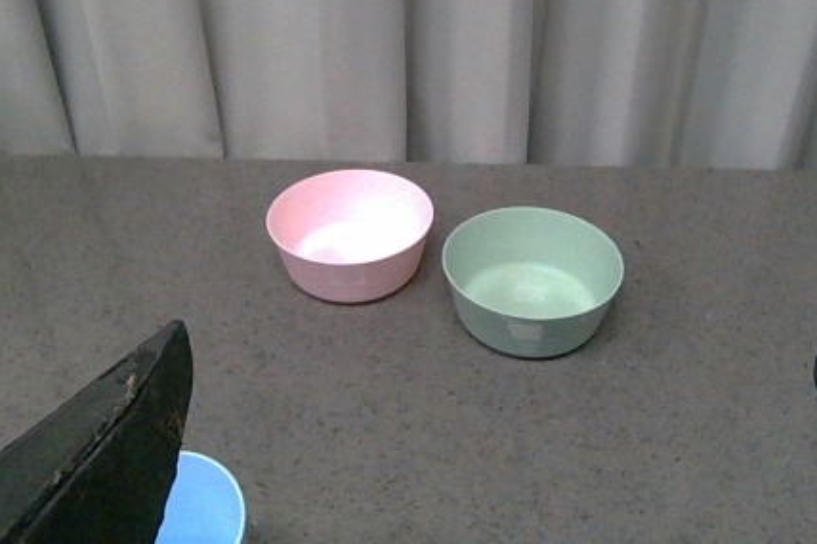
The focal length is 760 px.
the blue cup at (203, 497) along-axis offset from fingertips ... 14 centimeters
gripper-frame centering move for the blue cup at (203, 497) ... left: 11 centimeters, down: 22 centimeters
